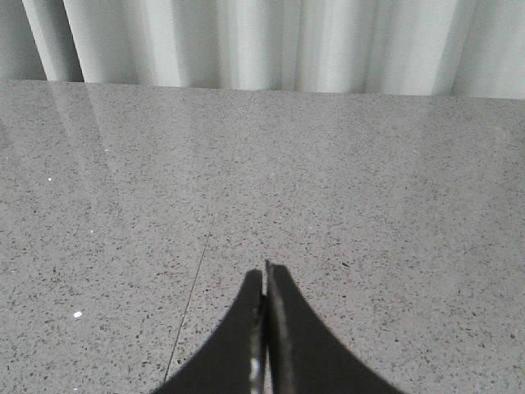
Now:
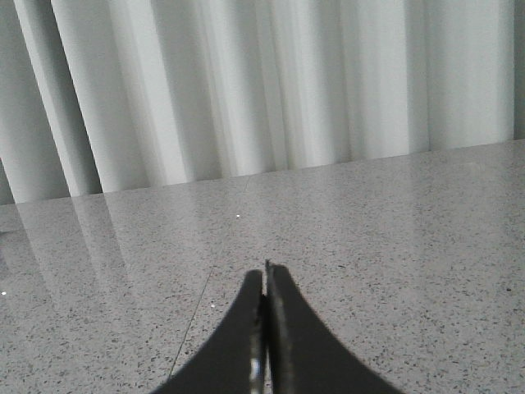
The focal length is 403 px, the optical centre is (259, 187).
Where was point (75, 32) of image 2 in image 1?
out of view
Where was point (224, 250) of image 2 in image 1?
[221, 212]
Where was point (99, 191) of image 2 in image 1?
[80, 80]
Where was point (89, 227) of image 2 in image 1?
[70, 139]
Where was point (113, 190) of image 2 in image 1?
[96, 82]
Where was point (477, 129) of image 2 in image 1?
[512, 79]
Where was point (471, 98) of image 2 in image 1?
[518, 44]
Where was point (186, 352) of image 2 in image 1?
[178, 360]
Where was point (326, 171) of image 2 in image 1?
[337, 103]
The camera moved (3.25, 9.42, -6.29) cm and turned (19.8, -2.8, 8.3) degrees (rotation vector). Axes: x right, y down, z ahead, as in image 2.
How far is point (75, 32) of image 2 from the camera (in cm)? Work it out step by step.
In image 1: out of view, so can't triangulate
Depth ~ 67.5 cm
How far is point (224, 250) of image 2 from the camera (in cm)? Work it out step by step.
In image 1: (221, 212)
Lens distortion: small
Without the rotation = (221, 212) rotated by (-19.8, 2.8, -8.3) degrees = (254, 365)
Parallax in y = 365 - 250 = 115 px
Pixels from centre = 365 - 187 = 178 px
Depth = (focal length * move down - pixels from centre * move ahead) / parallax = (403 * 9.42 - 178 * (-6.29)) / 115 = (3796.26 - (-1119.62)) / 115 = 4915.88 / 115 = 42.7 cm
